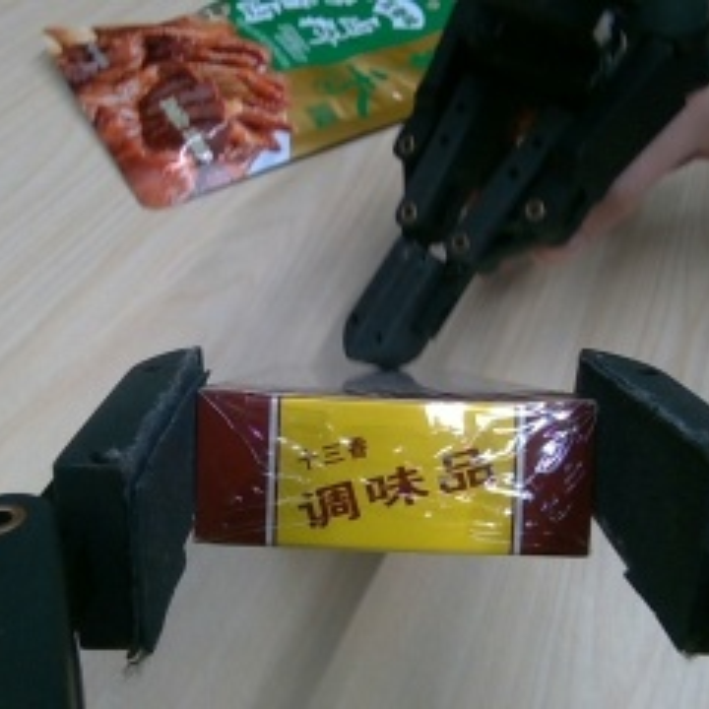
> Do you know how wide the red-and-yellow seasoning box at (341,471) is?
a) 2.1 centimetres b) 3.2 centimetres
a) 2.1 centimetres
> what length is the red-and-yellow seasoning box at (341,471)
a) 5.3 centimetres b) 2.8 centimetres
a) 5.3 centimetres
